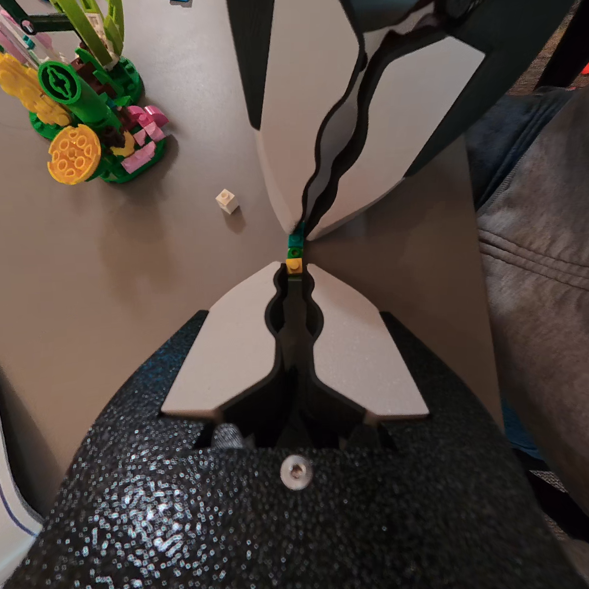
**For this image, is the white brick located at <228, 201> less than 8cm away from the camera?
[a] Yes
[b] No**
b

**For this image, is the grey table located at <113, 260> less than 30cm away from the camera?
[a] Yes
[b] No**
a

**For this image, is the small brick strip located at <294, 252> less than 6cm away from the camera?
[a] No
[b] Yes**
a

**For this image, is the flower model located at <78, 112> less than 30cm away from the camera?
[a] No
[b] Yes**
b

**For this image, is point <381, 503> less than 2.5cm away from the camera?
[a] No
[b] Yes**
a

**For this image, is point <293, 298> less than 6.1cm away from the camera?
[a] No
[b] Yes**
a

